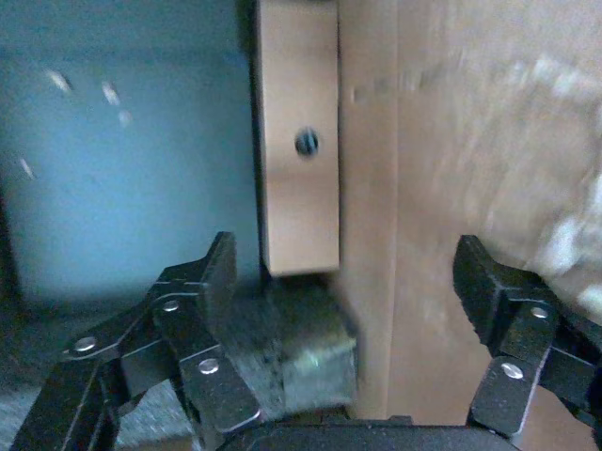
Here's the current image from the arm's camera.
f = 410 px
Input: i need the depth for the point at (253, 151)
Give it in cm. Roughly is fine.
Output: I'd say 31 cm.
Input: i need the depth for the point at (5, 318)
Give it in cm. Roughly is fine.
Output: I'd say 30 cm.
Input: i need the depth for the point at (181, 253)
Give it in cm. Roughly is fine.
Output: I'd say 32 cm.
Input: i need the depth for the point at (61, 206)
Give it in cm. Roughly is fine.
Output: I'd say 30 cm.
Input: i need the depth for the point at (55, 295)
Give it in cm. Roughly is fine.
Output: I'd say 31 cm.
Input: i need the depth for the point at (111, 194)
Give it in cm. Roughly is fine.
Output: I'd say 31 cm.
